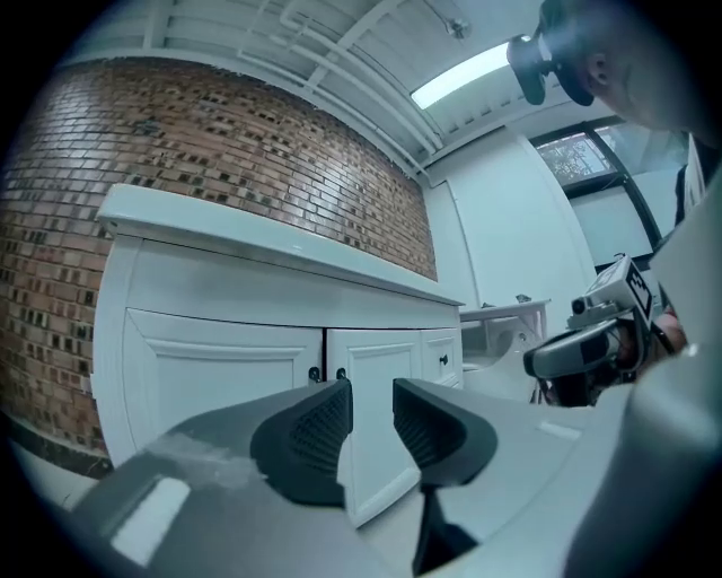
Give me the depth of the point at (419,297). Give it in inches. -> 19.4 inches
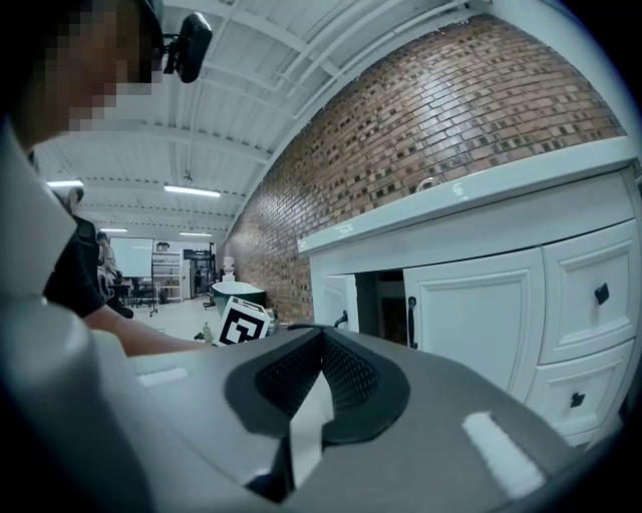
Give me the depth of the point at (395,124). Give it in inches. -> 28.5 inches
